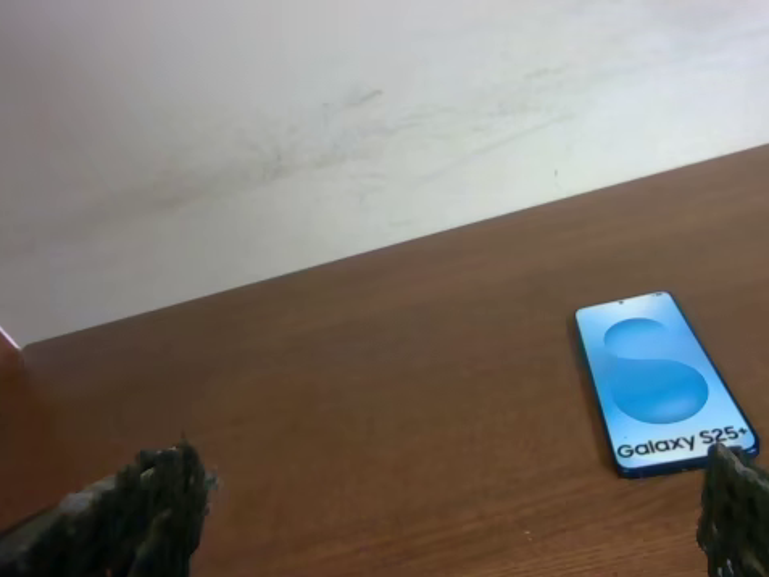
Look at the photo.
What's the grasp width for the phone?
2.9 in

